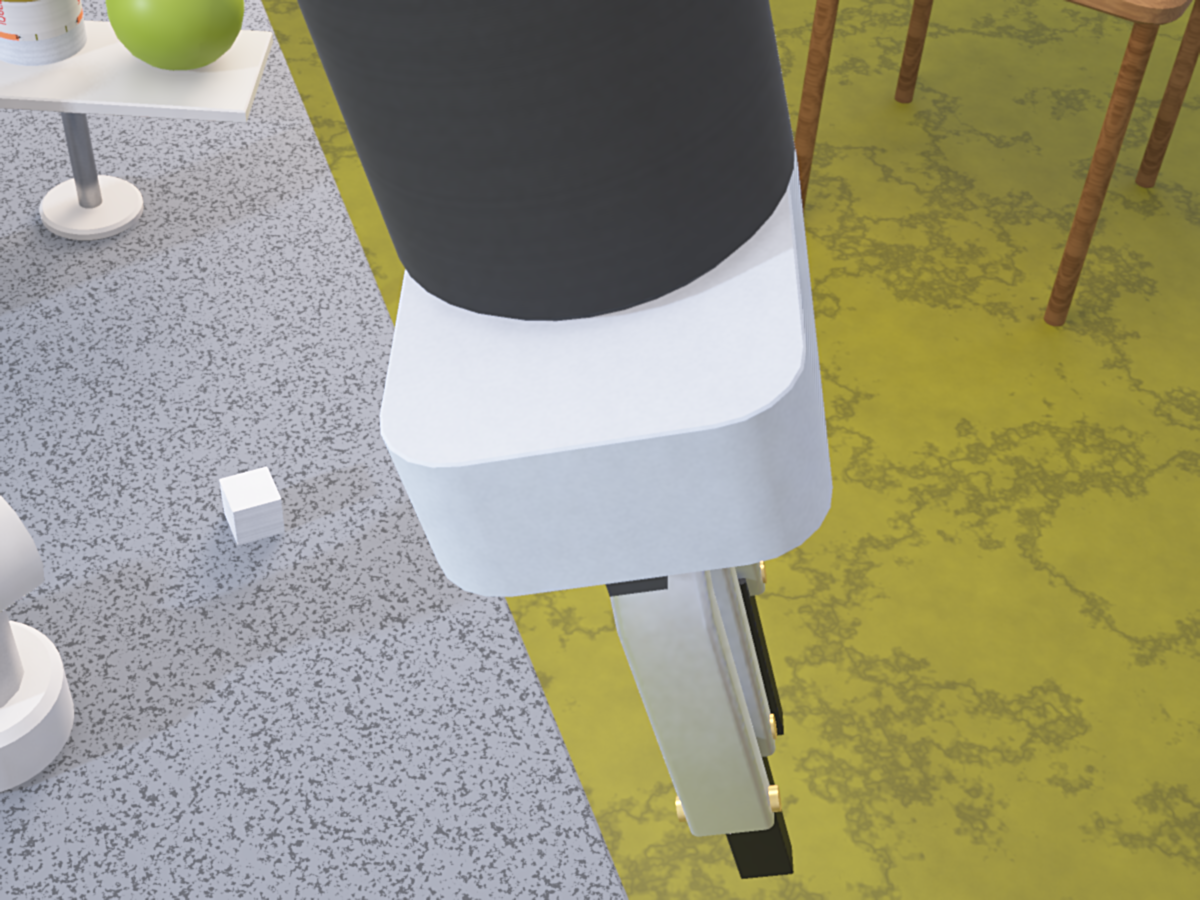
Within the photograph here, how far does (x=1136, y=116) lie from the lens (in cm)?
250.2

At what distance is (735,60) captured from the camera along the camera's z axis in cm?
20.3

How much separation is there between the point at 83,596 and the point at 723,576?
21.73 inches

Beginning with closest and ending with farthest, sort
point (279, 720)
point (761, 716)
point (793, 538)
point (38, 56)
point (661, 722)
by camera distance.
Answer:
point (793, 538) < point (661, 722) < point (761, 716) < point (279, 720) < point (38, 56)

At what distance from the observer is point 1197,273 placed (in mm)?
2221

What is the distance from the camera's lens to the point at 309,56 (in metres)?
2.502

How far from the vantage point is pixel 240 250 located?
37.11 inches

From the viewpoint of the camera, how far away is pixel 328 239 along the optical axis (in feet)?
3.132

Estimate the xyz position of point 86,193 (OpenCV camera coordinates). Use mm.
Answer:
(-294, -147, 943)

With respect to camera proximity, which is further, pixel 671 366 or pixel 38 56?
pixel 38 56

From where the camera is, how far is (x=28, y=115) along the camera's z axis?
1031mm

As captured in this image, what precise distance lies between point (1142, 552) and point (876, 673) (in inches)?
14.60

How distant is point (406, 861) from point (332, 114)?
1875 mm

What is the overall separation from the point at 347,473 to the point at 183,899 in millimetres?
242

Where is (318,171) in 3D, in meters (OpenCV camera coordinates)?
(-0.172, -0.170, 1.003)

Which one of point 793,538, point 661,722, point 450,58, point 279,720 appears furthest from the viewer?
point 279,720

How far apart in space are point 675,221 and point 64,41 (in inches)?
29.98

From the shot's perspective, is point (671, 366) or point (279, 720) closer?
point (671, 366)

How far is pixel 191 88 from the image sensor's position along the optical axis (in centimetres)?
87.5

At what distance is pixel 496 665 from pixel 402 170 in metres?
0.545

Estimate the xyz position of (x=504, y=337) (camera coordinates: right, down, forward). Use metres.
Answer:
(-0.013, -0.015, 0.220)

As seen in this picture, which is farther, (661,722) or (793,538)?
(661,722)

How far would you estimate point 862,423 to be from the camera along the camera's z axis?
1968 millimetres
